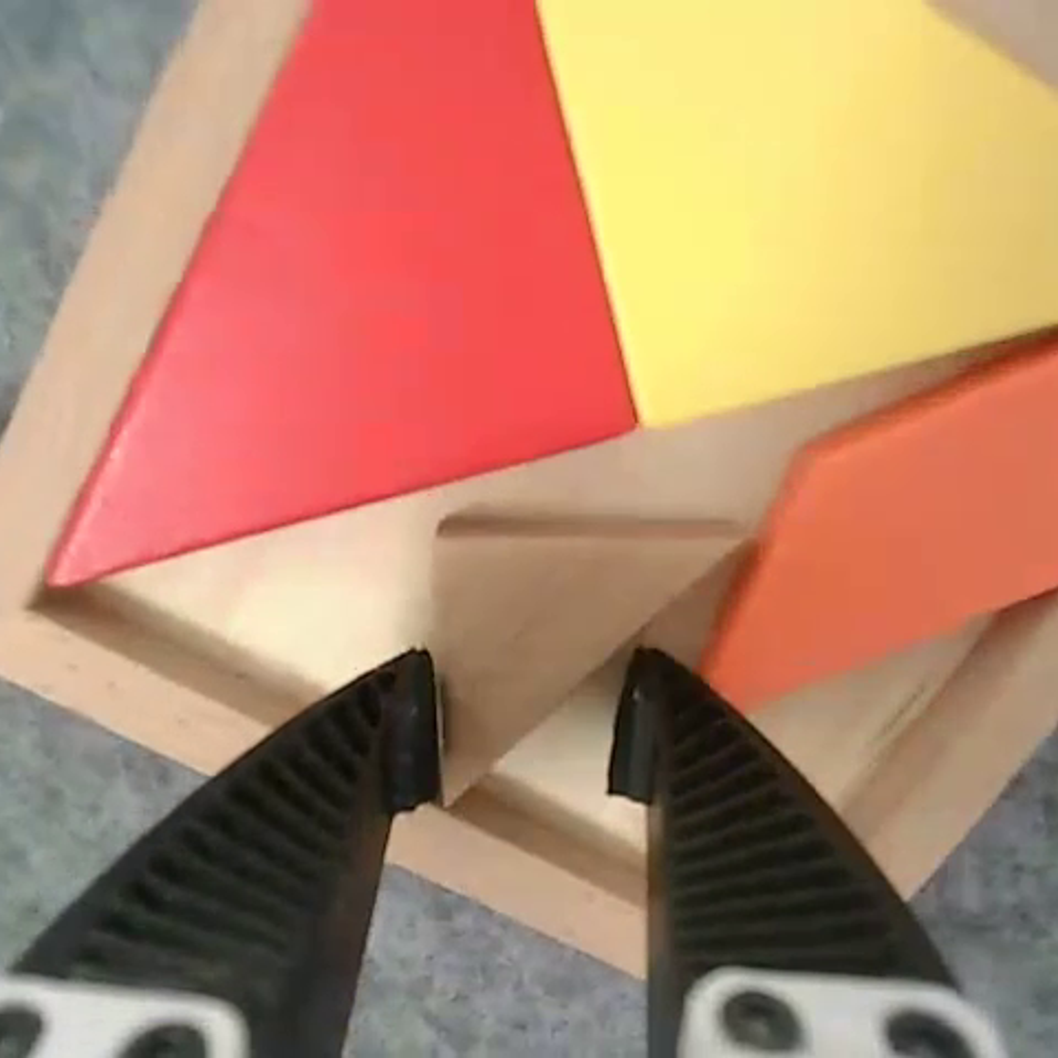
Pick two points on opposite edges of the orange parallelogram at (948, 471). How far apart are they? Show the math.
Real span ≈ 2.6 cm
Edges: (918, 395), (1002, 608)
Span in pixels = √((1002 - 918)² + (608 - 395)²) = 229 px
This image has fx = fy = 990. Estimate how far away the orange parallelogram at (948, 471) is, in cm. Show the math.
Depth = focal length × real span / span in pixels = 990 × 2.6 / 229 = 11.2 cm
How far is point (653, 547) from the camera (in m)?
0.111
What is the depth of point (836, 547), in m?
0.111
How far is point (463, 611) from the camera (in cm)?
11.5
